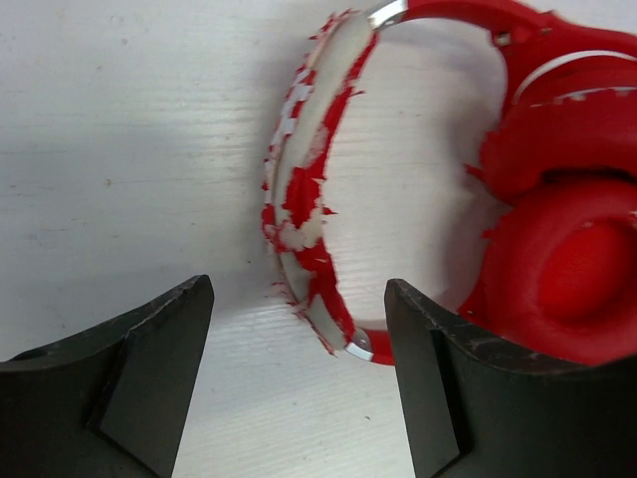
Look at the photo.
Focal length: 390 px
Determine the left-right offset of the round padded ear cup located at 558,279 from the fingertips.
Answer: 12.1 cm right
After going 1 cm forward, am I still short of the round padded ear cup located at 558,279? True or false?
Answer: true
